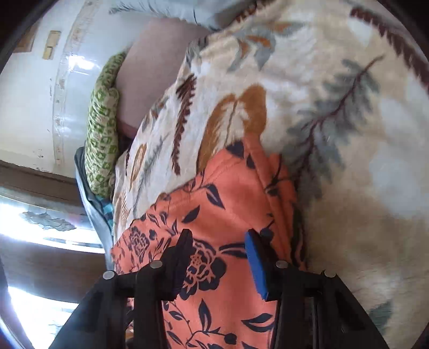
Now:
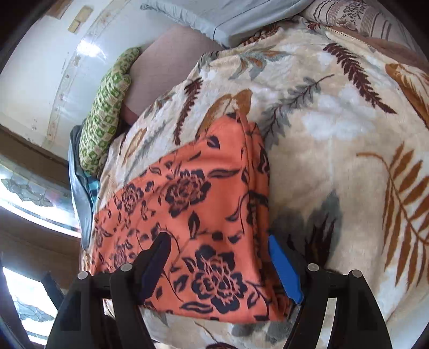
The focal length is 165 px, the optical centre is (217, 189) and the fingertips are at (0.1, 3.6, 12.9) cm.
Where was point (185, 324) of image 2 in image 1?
out of view
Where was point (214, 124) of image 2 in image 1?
[214, 163]
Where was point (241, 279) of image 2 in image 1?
out of view
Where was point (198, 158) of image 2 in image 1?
[199, 218]
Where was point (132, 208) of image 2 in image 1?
[142, 254]
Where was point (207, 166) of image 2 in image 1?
[214, 234]
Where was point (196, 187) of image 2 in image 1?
[205, 262]
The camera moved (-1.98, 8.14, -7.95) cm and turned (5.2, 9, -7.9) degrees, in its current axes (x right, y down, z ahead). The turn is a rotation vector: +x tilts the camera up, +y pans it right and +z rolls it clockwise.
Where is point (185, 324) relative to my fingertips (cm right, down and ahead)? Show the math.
Same point in image 1: out of view, so can't triangulate
Depth by eye: about 16.8 cm
Right of the camera: about -4.4 cm
Down from the camera: about 18.9 cm
From the fingertips = (right, down, depth) - fingertips = (-4.4, 18.9, 16.8) - (0.1, 3.6, 12.9) = (-4.5, 15.3, 3.9) cm
Is that point where the fingertips would close? no
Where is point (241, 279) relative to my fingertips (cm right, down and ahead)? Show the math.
Same point in image 1: out of view, so can't triangulate
Depth by eye: about 12.0 cm
Right of the camera: about 2.0 cm
Down from the camera: about 7.4 cm
From the fingertips = (right, down, depth) - fingertips = (2.0, 7.4, 12.0) - (0.1, 3.6, 12.9) = (1.9, 3.8, -0.9) cm
Is that point where the fingertips would close? no
